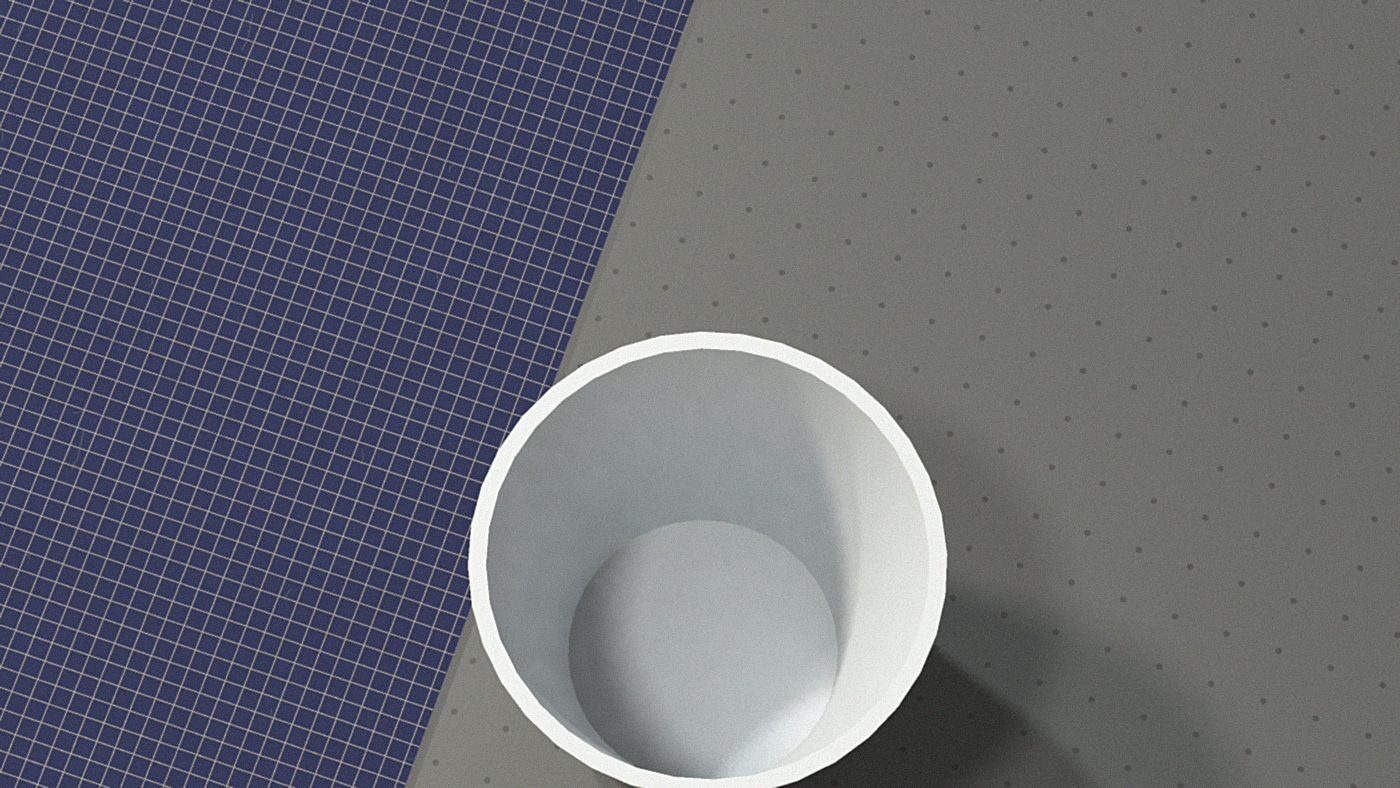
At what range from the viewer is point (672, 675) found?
68.0 centimetres

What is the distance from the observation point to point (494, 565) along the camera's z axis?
0.619 metres

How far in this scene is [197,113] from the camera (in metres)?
1.568

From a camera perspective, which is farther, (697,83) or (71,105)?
(71,105)

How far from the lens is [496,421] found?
152.9 cm

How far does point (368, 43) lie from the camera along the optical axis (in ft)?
5.177

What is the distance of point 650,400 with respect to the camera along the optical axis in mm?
639

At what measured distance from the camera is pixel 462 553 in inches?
59.52

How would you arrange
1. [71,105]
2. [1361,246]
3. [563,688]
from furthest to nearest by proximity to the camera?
[71,105] → [1361,246] → [563,688]

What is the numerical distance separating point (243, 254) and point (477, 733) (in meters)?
0.891

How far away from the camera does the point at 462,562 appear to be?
1.511m

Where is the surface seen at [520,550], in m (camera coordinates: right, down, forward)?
(-0.032, 0.028, 0.637)

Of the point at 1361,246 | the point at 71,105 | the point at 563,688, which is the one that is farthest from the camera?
the point at 71,105

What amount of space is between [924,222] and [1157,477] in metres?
0.069

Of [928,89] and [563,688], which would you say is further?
[928,89]

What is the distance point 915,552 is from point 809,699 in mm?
67

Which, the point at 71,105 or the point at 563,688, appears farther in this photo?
the point at 71,105

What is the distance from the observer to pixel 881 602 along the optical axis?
0.648 metres

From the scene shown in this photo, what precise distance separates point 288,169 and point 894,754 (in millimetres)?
922

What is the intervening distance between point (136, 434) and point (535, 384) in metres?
0.173

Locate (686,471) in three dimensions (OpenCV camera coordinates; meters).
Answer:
(-0.003, 0.015, 0.669)

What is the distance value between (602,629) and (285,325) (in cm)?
87.5

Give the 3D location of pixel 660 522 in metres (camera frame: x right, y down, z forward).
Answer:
(-0.008, 0.025, 0.687)
